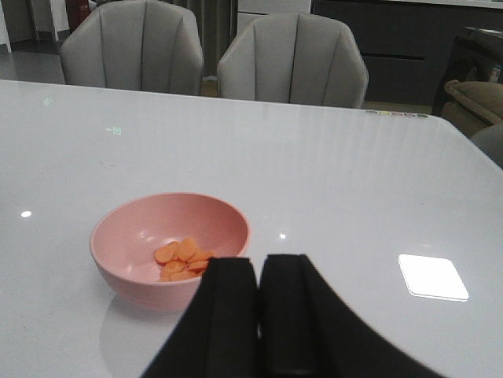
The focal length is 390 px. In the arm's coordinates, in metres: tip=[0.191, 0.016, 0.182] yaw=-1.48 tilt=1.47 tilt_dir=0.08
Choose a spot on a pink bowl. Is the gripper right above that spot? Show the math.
Pink bowl: at (126, 238)
Going straight down, the gripper lands at: (259, 286)
Gap right in the image ≈ -0.118 m
Gap up in the image ≈ 0.214 m
Image right, in the arm's axes = (cos(yaw), sin(yaw)) = (cos(-1.48), sin(-1.48)) = (0.091, -0.996)
Image up, in the arm's axes = (-sin(yaw), cos(yaw)) = (0.996, 0.091)
Move = gap right × image right + gap up × image up = -0.118 × (0.091, -0.996) + 0.214 × (0.996, 0.091) = (0.202, 0.137) m
Target = tip + move = (0.191, 0.016) + (0.202, 0.137) = (0.393, 0.153) m
Distance to move = √(0.202² + 0.137²) = 0.244 m
Lined up (within 0.02 m)? 0.244 ≥ 0.02, so no
